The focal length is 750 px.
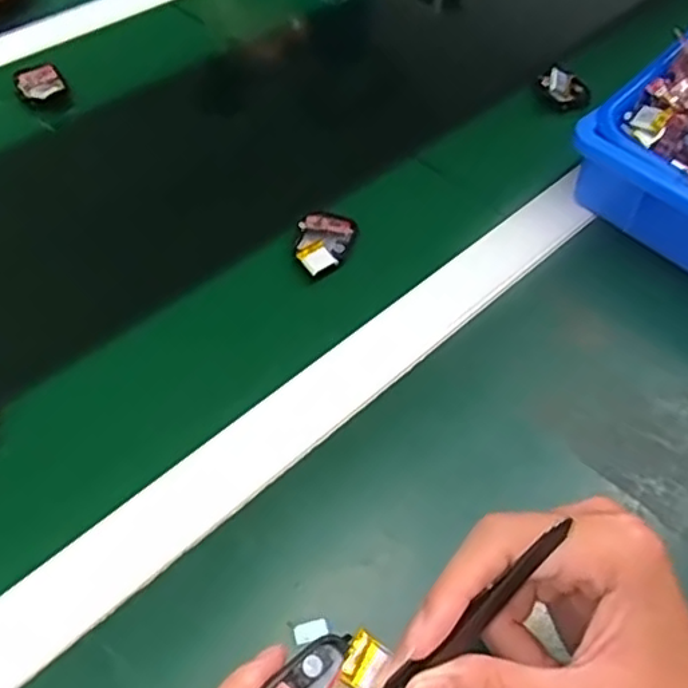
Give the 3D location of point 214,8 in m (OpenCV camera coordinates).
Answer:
(-0.223, -0.578, 1.250)

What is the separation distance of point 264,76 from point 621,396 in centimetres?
113.7

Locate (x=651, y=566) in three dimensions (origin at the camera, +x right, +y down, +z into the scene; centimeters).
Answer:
(10.6, 7.6, 26.2)

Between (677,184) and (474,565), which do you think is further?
(677,184)

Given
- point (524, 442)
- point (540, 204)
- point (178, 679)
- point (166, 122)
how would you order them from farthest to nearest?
1. point (166, 122)
2. point (540, 204)
3. point (524, 442)
4. point (178, 679)

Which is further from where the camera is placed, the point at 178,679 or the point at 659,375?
the point at 659,375

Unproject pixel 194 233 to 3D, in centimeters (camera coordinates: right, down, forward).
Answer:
(-29.5, -22.0, 146.3)

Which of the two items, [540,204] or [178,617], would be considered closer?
[178,617]

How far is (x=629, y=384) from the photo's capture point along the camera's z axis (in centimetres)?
45.1

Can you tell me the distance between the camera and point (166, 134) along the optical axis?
1376mm

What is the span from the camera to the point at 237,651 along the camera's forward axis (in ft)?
1.162

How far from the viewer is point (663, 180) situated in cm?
46.9

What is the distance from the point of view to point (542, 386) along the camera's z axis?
44.1cm

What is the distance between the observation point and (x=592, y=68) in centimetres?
101.1

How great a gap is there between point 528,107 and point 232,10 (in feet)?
2.732

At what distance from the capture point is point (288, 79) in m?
1.435

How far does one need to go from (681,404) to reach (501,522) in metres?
0.232

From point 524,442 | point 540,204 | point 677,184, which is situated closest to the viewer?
point 524,442

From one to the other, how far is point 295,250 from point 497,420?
17.5cm

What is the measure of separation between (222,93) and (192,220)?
0.252 meters

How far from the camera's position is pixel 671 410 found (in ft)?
1.443

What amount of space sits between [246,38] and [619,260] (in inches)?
39.96

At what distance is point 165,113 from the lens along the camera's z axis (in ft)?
4.442
